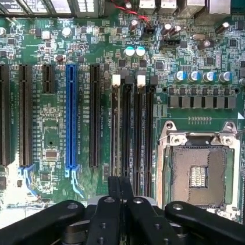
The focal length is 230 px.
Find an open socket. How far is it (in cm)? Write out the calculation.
Pixel: (201, 174)
Edges: (156, 169), (238, 170)
Size in the image = sqrt((238 - 156)^2 + (170 - 169)^2) = 82 px
Actual size: about 7.7 cm
Depth = focal length * actual size / size in the image = 230 * 7.7 / 82 = 21.6 cm
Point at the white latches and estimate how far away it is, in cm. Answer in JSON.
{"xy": [116, 79], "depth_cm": 18.8}
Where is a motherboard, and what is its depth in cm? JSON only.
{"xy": [50, 140], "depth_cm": 20.9}
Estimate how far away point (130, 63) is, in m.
0.21
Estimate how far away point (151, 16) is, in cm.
20.3
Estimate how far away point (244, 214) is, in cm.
21.1
